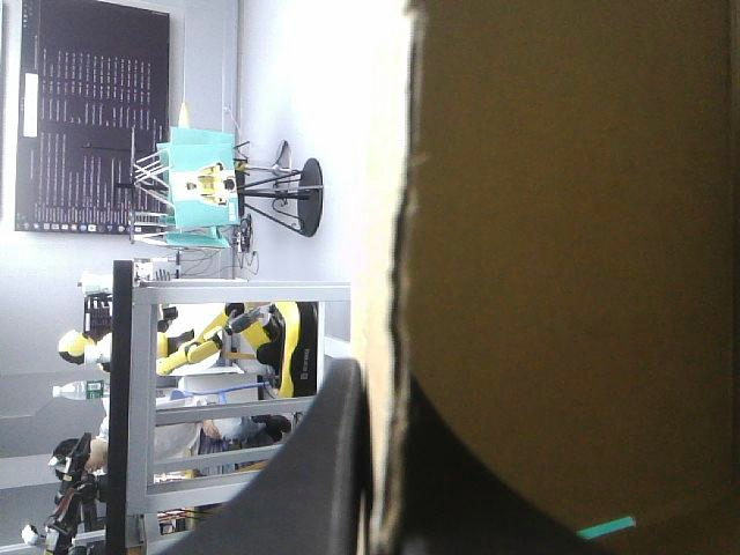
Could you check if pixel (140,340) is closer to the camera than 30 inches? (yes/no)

No.

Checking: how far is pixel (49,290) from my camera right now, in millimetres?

The camera is 4374 millimetres from pixel (49,290).

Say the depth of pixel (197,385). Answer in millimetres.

Looks like 3360 millimetres.

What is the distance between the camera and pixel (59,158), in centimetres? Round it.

Around 442 centimetres.

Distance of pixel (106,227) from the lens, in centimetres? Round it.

Depth: 451 centimetres.

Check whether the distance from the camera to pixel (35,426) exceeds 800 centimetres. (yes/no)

No.

